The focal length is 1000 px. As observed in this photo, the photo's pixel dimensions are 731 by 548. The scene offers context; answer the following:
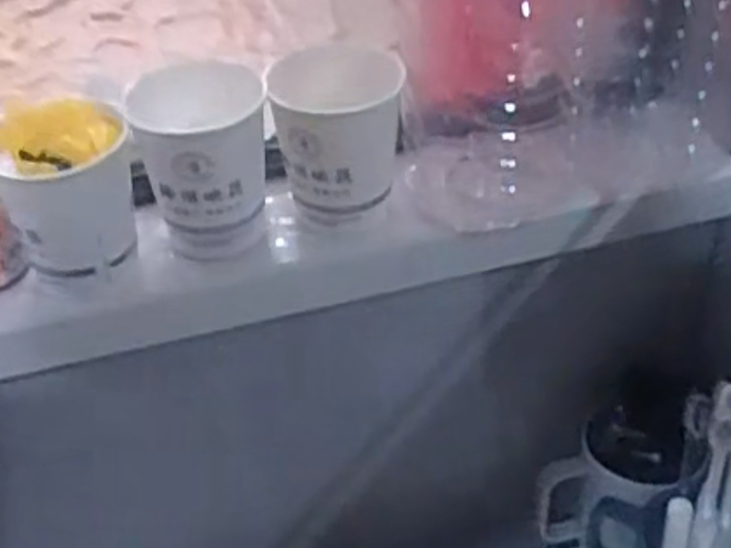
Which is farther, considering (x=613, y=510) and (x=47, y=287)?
(x=613, y=510)

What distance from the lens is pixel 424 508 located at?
2.431ft

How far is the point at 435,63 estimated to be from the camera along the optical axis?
0.52 m

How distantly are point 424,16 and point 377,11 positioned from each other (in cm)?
5.1

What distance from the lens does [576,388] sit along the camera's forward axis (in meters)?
0.67

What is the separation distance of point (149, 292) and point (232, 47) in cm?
13.8

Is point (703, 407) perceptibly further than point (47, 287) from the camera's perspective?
Yes

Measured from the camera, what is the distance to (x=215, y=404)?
614 millimetres

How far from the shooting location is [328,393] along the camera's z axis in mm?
631

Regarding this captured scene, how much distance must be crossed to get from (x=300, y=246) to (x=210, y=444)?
17.8 cm

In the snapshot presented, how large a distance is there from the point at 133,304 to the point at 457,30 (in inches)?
8.49

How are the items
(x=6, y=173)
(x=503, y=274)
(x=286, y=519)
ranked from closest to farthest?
(x=6, y=173) < (x=503, y=274) < (x=286, y=519)

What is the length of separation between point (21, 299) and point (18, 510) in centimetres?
24.1

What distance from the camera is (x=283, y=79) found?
1.792 ft

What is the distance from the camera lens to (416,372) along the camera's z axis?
0.63 m

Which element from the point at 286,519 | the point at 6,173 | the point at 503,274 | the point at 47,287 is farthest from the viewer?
the point at 286,519

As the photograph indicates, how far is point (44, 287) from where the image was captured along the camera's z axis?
496 millimetres

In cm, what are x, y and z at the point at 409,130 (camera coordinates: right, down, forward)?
(2.4, -7.8, 54.4)

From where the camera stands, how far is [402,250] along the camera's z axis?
0.55 m

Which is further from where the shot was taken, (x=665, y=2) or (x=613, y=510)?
(x=613, y=510)

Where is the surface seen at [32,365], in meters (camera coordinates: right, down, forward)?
(-0.175, 0.048, 0.522)

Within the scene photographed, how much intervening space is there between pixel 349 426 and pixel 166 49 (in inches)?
10.87

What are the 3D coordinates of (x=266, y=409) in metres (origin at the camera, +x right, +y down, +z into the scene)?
(-0.063, 0.085, 0.628)
